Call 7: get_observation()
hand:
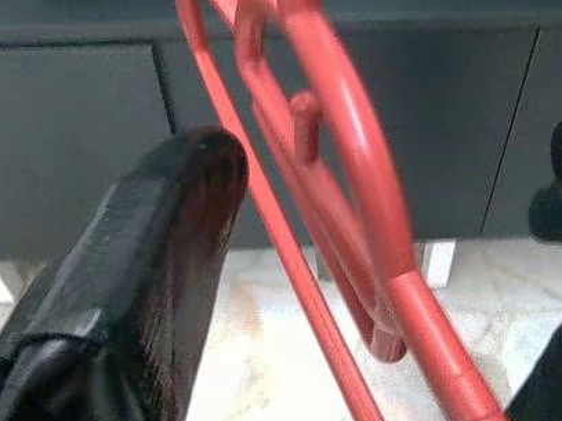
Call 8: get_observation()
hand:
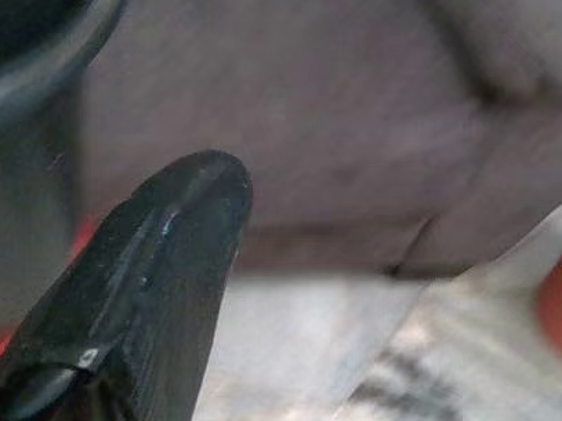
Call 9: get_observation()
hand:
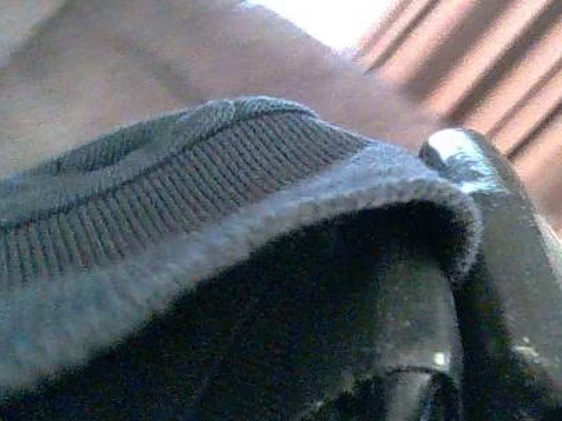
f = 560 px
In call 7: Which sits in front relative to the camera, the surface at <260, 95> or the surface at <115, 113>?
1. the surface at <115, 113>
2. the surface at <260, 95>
2
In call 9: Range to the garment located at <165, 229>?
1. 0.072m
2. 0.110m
1
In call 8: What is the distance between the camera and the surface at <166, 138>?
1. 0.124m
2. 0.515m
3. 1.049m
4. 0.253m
2
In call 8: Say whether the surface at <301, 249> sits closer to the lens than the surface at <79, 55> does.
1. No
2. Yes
1
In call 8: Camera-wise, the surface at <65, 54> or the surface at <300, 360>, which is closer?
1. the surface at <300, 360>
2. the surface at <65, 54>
2
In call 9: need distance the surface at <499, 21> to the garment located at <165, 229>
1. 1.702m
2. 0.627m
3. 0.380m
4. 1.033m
4
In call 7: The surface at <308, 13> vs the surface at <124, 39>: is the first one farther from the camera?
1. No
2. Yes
1
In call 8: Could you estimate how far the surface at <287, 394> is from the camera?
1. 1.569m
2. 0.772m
2
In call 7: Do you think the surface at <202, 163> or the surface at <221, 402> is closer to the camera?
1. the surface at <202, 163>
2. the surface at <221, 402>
1
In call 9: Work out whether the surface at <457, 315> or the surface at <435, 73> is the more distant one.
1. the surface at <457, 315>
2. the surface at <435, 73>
2
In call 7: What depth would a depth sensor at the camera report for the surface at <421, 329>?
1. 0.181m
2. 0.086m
2
